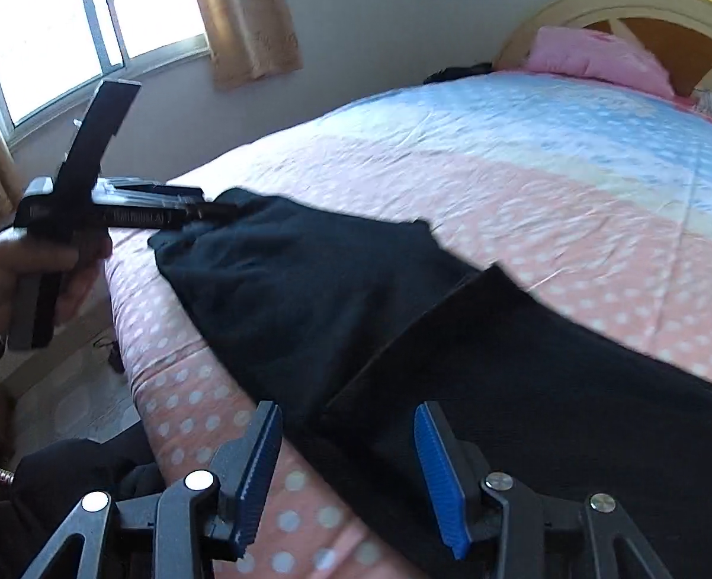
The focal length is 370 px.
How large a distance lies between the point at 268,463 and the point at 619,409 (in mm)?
149

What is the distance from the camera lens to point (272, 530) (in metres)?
0.13

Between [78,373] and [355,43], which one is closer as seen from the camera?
[78,373]

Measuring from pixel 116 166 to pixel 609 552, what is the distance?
1497 mm

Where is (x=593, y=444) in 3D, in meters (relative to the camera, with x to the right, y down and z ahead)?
(0.101, 0.063, 0.119)

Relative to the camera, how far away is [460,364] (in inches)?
6.50

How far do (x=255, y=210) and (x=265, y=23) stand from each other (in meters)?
1.31

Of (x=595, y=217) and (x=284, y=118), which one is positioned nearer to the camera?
(x=595, y=217)

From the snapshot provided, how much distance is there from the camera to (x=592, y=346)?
156 millimetres

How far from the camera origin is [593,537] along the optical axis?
0.05 meters

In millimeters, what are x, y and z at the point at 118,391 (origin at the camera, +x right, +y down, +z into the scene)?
(-802, 332, 1005)

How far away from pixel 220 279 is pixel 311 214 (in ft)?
0.33

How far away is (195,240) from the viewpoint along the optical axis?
33.9 cm

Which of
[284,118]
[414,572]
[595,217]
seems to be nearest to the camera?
[414,572]

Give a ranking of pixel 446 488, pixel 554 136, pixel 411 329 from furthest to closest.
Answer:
pixel 554 136, pixel 411 329, pixel 446 488

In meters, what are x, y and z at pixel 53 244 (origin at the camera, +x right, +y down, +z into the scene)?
(-0.199, -0.034, 0.177)

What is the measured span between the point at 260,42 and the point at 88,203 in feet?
4.32

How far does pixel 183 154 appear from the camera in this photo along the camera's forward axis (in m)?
1.25

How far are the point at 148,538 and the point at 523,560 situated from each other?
0.257 ft

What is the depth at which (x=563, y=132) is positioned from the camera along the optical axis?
0.47 meters

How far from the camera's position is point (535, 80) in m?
0.94

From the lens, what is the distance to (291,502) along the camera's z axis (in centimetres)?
14.0

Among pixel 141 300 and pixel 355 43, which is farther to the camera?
pixel 355 43
